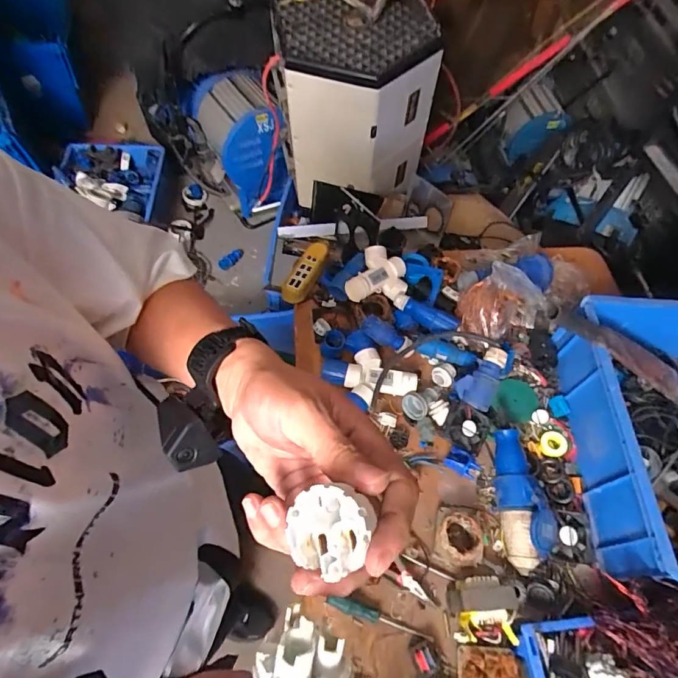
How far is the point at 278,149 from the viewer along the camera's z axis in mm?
1769

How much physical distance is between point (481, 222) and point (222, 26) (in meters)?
1.072

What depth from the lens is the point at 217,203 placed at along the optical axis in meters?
2.100

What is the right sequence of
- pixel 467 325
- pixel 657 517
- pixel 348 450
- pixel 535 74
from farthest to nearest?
pixel 535 74 > pixel 467 325 > pixel 657 517 > pixel 348 450

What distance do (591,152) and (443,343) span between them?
1.154m

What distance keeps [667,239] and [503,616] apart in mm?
1671

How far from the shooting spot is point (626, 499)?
71.2 cm

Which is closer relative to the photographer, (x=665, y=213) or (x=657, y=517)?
(x=657, y=517)

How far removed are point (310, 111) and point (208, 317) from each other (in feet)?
3.823

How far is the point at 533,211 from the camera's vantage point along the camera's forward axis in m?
1.788

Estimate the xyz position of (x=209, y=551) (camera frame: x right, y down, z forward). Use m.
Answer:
(-0.148, 0.242, 0.502)

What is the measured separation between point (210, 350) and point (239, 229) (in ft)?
6.282

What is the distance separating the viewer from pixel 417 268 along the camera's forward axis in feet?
3.344

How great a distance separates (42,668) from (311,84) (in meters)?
1.340

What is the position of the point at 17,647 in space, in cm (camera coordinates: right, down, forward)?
(-17.1, 16.4, 23.5)

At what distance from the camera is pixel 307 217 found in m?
1.762

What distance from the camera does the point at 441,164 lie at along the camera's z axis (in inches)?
71.31

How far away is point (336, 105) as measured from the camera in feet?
4.186

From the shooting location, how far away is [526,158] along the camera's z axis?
2014 millimetres

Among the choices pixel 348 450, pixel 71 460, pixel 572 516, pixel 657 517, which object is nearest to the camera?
pixel 348 450

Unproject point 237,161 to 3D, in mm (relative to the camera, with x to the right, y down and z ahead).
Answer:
(-419, -731, 1820)

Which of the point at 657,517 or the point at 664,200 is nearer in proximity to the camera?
the point at 657,517

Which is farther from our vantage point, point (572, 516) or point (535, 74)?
point (535, 74)
